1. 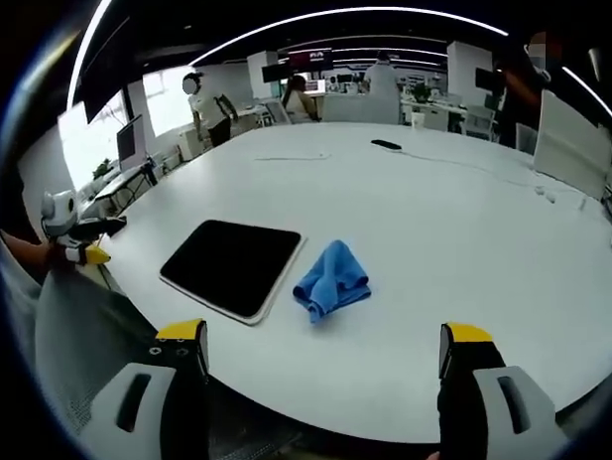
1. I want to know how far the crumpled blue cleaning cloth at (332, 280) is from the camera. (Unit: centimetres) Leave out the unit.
22.7
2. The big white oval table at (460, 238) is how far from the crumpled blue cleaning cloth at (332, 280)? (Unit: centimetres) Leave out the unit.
22.3
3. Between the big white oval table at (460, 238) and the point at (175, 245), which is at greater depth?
point at (175, 245)
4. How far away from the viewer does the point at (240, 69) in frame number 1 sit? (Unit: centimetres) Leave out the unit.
385.7
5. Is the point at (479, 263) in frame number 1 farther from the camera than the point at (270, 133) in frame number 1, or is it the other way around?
point at (270, 133) in frame number 1
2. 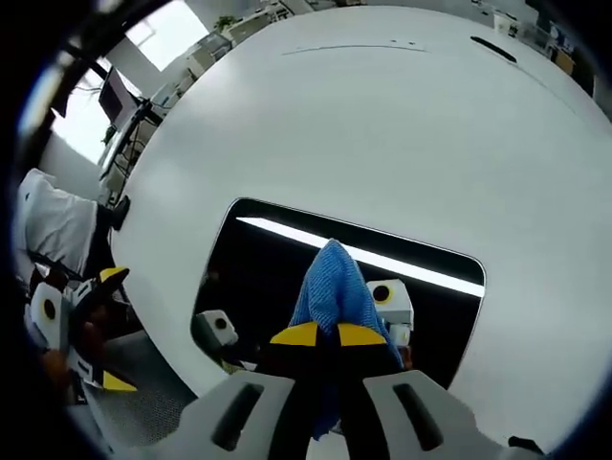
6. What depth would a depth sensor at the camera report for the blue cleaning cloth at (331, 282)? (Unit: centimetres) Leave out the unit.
10.3
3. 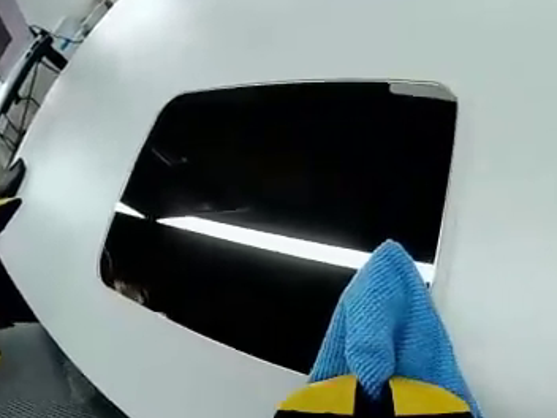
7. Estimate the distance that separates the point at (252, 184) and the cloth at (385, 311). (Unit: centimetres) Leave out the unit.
10.5
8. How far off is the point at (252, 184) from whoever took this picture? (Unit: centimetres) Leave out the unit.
18.1
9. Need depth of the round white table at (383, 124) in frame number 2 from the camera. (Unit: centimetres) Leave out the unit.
17.0
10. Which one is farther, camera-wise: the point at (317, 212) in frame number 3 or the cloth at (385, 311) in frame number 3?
point at (317, 212) in frame number 3
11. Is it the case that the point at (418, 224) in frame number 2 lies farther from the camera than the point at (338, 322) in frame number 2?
yes
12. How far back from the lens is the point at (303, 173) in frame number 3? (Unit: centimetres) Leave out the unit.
16.9
